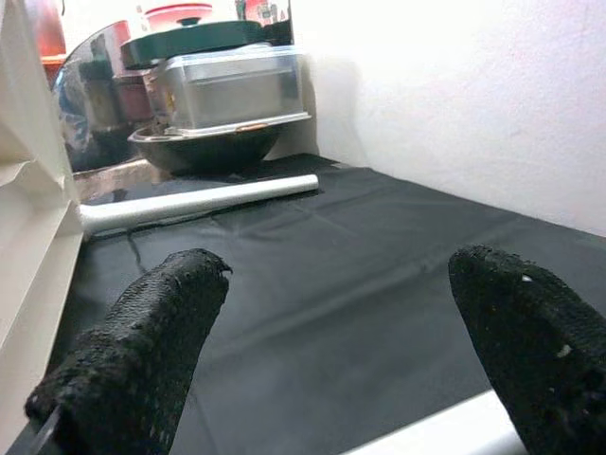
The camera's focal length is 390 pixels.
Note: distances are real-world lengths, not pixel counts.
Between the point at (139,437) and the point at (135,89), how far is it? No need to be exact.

about 127 cm

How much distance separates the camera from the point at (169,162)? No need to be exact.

about 91 cm

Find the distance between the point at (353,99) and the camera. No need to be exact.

about 81 cm

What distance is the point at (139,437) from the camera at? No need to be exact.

about 6 cm

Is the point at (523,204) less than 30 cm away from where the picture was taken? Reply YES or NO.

NO

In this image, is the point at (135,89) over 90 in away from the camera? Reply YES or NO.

NO

